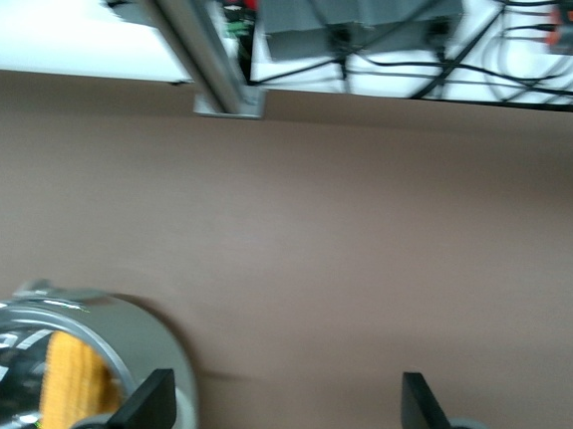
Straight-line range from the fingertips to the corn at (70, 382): 271 mm.
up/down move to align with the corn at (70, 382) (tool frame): Down by 83 mm.
